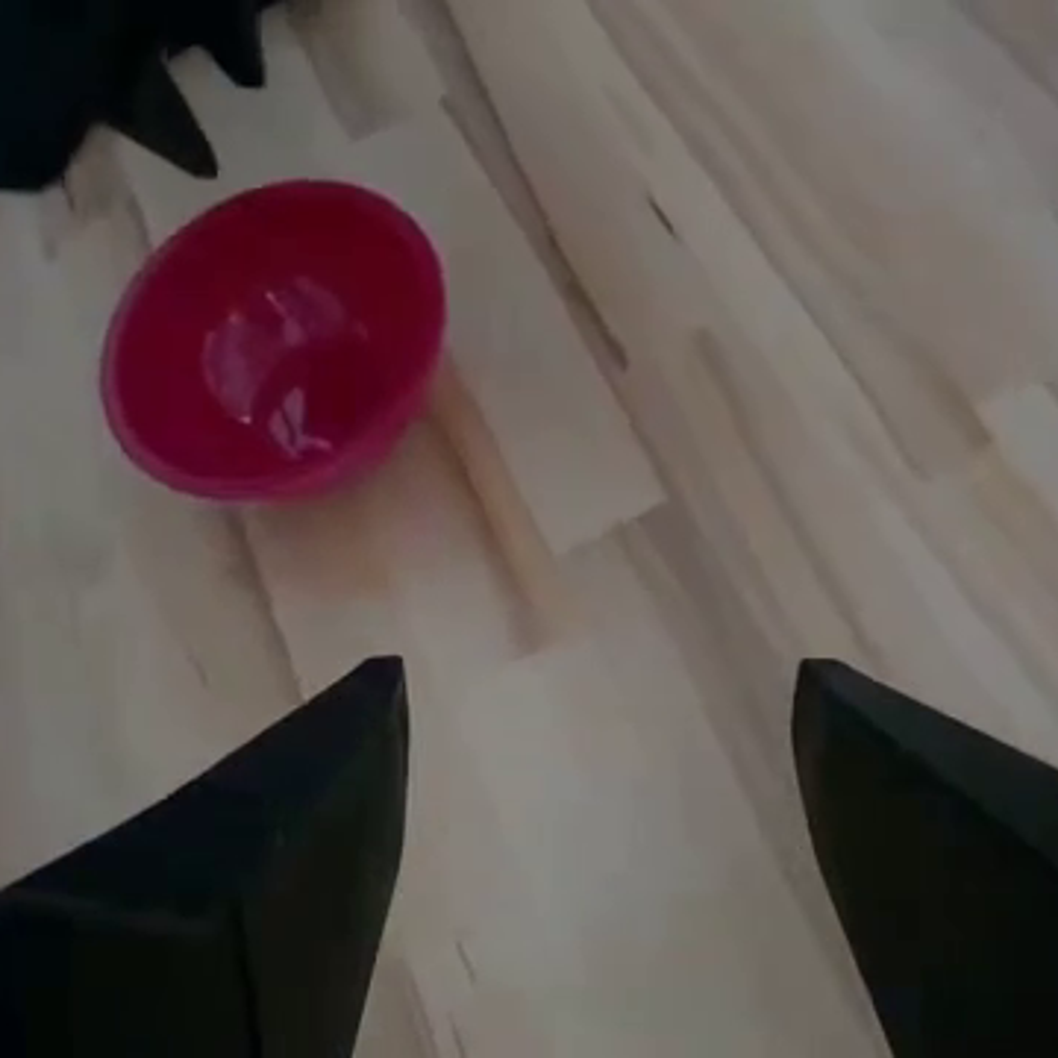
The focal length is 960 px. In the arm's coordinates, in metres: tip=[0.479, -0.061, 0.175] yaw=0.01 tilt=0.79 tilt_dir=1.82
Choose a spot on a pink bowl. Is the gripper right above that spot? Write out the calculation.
Pink bowl: at (271, 336)
Going straight down, the gripper lands at: (690, 841)
Offset right in the image ≈ -0.140 m
Offset up in the image ≈ 0.182 m
Image right, in the arm's axes = (cos(yaw), sin(yaw)) = (cos(0.01), sin(0.01)) = (1.000, 0.010)
Image up, in the arm's axes = (-sin(yaw), cos(yaw)) = (-0.010, 1.000)
Move = offset right × image right + offset up × image up = -0.140 × (1.000, 0.010) + 0.182 × (-0.010, 1.000) = (-0.142, 0.181) m
Target = tip + move = (0.479, -0.061) + (-0.142, 0.181) = (0.337, 0.120) m
Length of the move = √((-0.142)² + 0.181²) = 0.230 m
Lined up (within 0.02 m)? 0.230 ≥ 0.02, so no
